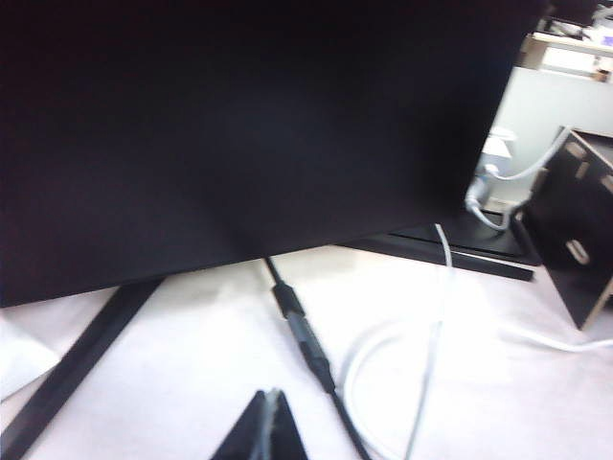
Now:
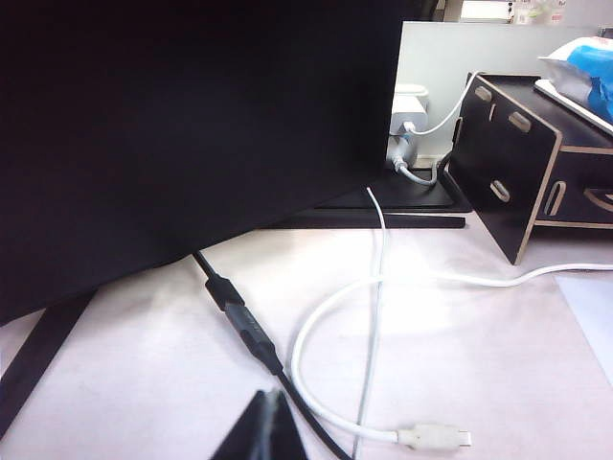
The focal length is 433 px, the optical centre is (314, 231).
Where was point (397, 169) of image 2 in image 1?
[469, 208]
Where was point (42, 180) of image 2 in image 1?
[157, 167]
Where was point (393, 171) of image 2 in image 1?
[463, 209]
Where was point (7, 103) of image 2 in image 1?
[145, 93]
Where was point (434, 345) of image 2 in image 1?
[489, 397]
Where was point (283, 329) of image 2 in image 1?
[340, 348]
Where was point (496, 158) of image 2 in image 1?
[579, 217]
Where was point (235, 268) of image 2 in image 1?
[298, 278]
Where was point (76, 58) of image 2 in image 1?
[212, 62]
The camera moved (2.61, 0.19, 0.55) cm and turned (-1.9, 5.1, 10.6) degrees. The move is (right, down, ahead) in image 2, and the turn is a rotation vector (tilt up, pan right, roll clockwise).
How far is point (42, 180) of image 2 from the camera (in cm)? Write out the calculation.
Same point in image 1: (157, 167)
Lens distortion: small
Corrected for the turn = (157, 167) rotated by (1.9, -5.1, -10.6) degrees = (100, 185)
Parallax in x = 100 − 42 = 58 px
Pixels from centre = 100 − 314 = -214 px
Depth = (focal length × move right − pixels from centre × move ahead) / parallax = (433 × 2.61 − (-214) × 0.55) / 58 = (1130.13 − (-117.7)) / 58 = 1247.83 / 58 = 21.5 cm
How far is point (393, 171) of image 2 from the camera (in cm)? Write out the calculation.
Same point in image 1: (463, 209)
Lens distortion: small
Corrected for the turn = (463, 209) rotated by (1.9, -5.1, -10.6) degrees = (414, 172)
Parallax in x = 414 − 393 = 21 px
Pixels from centre = 414 − 314 = 100 px
Depth = (focal length × move right − pixels from centre × move ahead) / parallax = (433 × 2.61 − 100 × 0.55) / 21 = (1130.13 − 55) / 21 = 1075.13 / 21 = 51.2 cm
